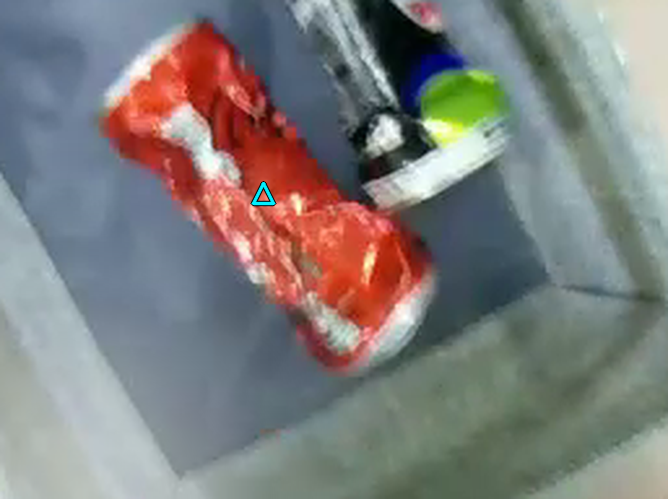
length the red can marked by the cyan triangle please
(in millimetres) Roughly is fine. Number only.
124

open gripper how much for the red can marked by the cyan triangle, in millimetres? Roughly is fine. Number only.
42

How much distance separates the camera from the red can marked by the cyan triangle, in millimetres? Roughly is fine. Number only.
299

